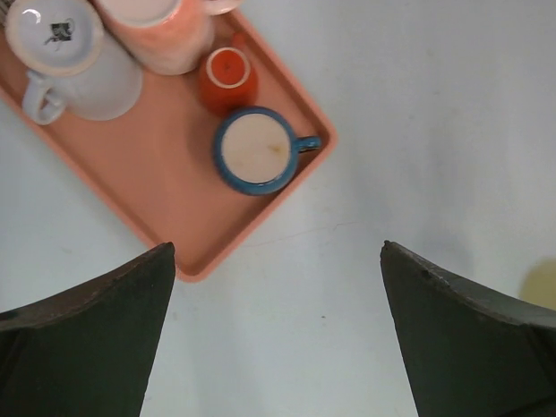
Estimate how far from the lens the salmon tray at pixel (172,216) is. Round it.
37 centimeters

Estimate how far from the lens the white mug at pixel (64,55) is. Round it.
27 centimeters

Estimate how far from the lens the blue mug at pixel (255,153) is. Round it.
32 centimeters

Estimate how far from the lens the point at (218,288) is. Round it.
39 centimeters

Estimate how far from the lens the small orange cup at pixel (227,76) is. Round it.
32 centimeters

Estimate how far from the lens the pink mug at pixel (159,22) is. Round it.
28 centimeters

